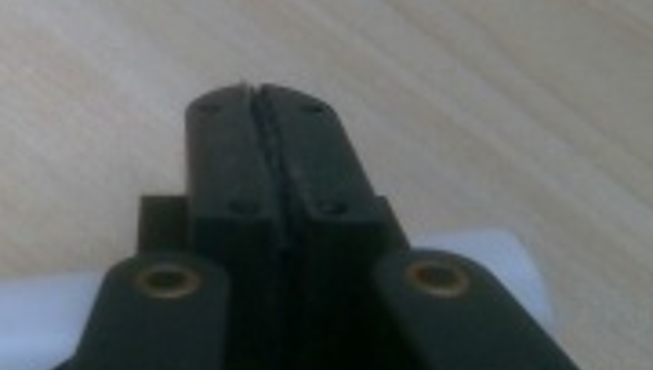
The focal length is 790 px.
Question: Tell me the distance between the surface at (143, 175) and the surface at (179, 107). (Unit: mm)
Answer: ~14 millimeters

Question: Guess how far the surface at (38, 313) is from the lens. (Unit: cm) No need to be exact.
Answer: ~9 centimeters

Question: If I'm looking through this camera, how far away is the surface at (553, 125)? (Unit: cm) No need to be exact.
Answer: ~15 centimeters

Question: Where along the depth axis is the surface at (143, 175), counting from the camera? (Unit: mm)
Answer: ~132 millimeters

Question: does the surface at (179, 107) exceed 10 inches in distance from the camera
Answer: No

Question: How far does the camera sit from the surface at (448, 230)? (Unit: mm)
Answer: ~143 millimeters

